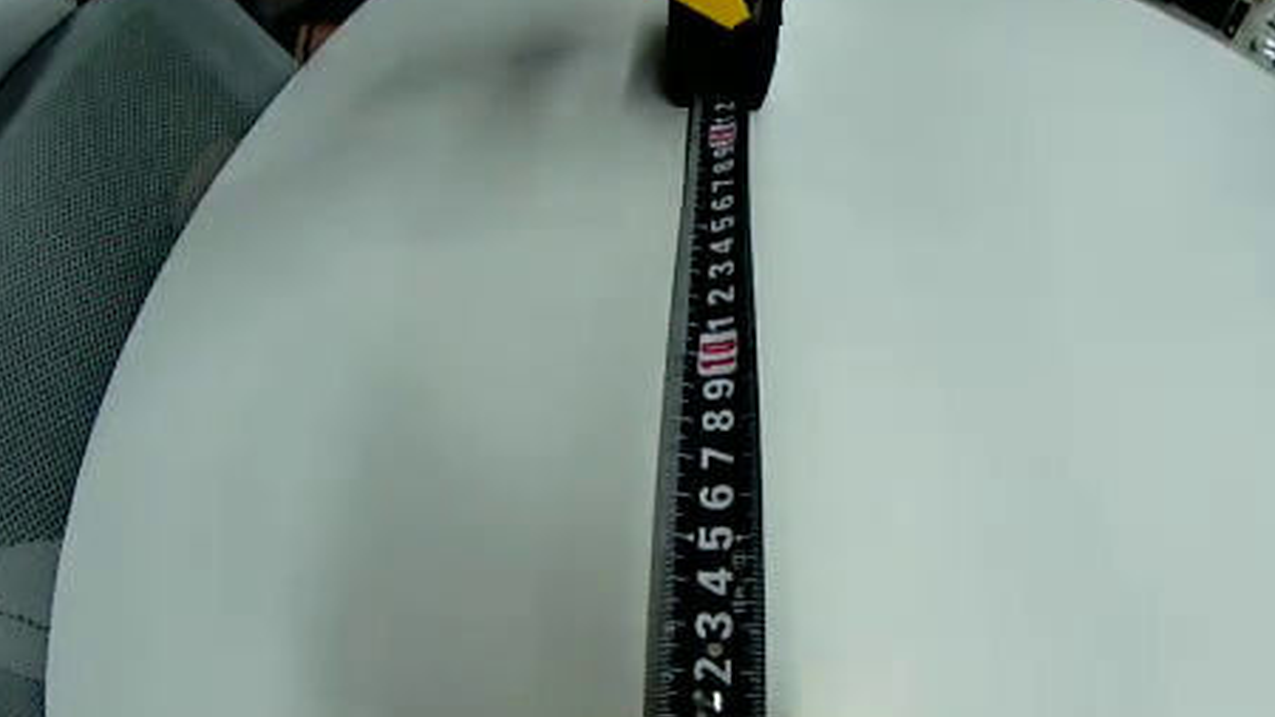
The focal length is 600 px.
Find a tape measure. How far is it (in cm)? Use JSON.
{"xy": [706, 667], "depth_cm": 11.6}
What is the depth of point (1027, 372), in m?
0.173
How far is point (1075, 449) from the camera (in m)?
0.162
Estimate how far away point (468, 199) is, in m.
0.195
